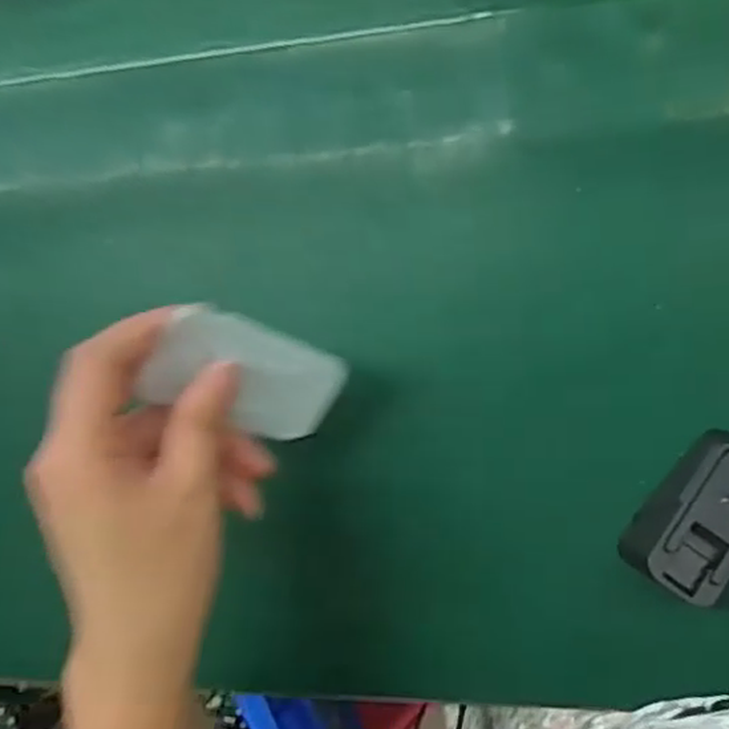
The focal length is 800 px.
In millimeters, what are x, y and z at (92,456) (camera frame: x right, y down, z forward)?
(-91, 32, 289)

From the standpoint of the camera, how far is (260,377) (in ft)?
1.032

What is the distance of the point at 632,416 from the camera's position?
366 mm

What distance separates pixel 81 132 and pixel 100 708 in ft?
0.857

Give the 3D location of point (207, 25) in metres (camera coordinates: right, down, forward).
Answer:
(-0.071, -0.160, 0.406)

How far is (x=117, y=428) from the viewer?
0.298 meters

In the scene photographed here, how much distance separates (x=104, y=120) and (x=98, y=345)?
15.8 centimetres

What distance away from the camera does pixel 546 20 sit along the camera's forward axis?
331 mm

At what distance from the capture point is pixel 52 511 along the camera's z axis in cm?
28.4

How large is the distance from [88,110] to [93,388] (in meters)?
0.176

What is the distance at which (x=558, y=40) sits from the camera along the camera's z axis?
32.9 cm

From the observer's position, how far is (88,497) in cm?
28.2

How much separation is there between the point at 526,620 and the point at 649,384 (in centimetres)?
13.4

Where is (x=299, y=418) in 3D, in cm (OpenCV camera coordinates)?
(-2.4, 2.3, 33.0)

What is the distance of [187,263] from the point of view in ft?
1.328

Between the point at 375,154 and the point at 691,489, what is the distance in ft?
0.633

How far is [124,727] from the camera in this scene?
29.0 centimetres
